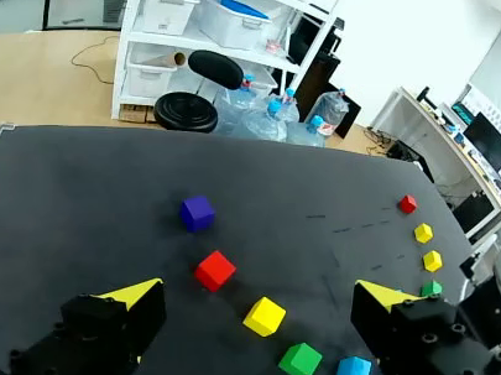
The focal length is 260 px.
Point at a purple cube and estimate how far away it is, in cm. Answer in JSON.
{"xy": [198, 213], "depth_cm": 30.2}
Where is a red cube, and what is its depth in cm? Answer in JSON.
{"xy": [214, 270], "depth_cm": 26.1}
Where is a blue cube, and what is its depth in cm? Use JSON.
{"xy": [354, 369], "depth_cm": 23.4}
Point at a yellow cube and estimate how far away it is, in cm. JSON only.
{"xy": [264, 319], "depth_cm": 24.4}
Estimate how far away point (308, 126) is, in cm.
144.4
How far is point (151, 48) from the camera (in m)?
1.353
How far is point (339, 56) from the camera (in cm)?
216.3
